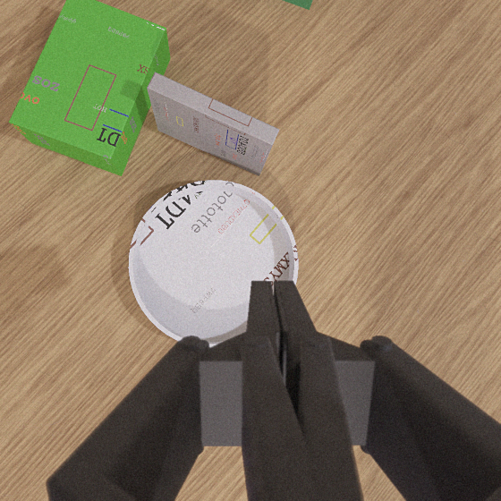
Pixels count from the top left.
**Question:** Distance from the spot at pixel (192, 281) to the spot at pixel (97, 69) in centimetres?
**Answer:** 14.6 cm.

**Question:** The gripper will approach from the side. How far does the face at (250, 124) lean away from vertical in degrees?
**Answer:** 90 deg.

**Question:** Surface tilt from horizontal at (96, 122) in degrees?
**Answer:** 0 deg.

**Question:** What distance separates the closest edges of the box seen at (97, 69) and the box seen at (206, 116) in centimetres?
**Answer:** 1.1 cm.

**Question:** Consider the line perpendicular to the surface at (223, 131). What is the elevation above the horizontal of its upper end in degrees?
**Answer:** 0 deg.

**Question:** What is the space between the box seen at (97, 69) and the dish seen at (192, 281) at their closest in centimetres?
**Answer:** 3.4 cm.

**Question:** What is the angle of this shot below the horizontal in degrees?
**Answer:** 80 deg.

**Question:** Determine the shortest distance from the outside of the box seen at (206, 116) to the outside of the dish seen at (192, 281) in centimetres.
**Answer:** 1.6 cm.

